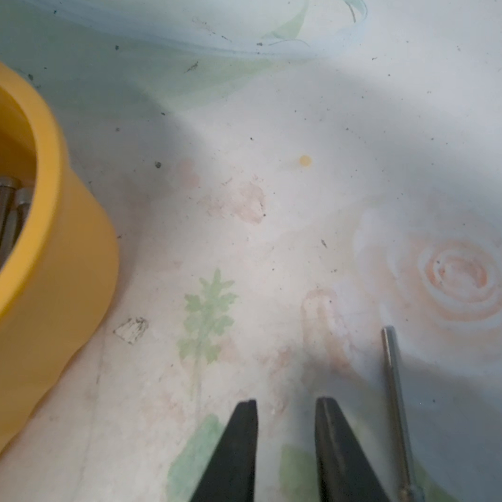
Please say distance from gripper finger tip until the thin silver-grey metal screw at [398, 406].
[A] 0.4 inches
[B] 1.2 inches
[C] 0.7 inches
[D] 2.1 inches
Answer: D
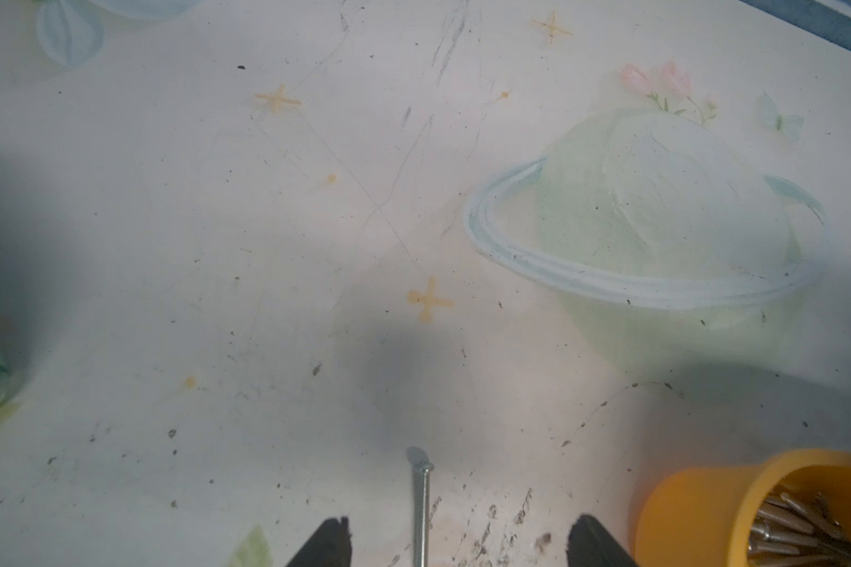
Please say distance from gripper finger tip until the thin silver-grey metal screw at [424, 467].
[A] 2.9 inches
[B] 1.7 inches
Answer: A
